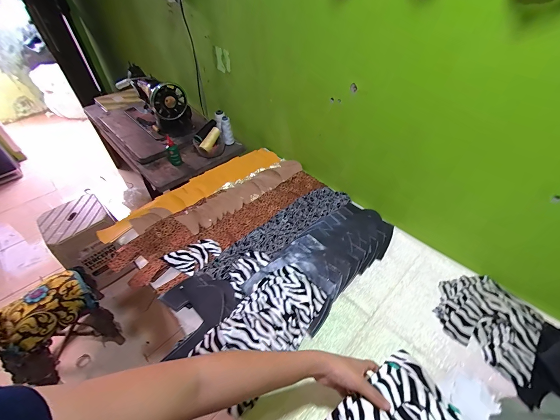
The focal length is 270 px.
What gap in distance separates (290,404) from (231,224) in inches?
18.58

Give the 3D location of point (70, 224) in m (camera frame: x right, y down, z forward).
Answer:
(-1.064, 0.072, 1.353)

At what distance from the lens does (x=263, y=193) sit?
89.1 cm

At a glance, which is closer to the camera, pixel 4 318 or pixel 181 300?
pixel 181 300

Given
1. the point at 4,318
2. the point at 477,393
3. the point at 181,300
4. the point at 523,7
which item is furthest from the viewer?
the point at 4,318

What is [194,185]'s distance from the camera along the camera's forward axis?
0.912m

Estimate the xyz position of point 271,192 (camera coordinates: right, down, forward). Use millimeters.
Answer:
(-30, -59, 894)

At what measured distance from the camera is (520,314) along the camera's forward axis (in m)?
0.572

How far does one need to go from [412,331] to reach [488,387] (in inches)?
5.80

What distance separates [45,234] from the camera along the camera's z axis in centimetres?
130.2

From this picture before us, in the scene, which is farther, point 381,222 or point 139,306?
point 139,306

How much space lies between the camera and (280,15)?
30.43 inches

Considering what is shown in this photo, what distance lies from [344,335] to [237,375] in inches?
12.62

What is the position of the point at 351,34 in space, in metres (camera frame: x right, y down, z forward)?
(0.165, -0.403, 0.612)

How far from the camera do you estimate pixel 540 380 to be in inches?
19.39

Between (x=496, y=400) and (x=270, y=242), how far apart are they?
1.824ft

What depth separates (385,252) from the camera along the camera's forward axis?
725mm

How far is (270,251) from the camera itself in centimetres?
72.6

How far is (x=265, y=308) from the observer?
1.977 ft

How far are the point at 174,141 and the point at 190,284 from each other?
715 mm

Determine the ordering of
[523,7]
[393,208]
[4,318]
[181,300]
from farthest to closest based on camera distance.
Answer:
[4,318]
[393,208]
[181,300]
[523,7]

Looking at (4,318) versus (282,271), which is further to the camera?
(4,318)

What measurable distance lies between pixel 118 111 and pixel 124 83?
0.179 m
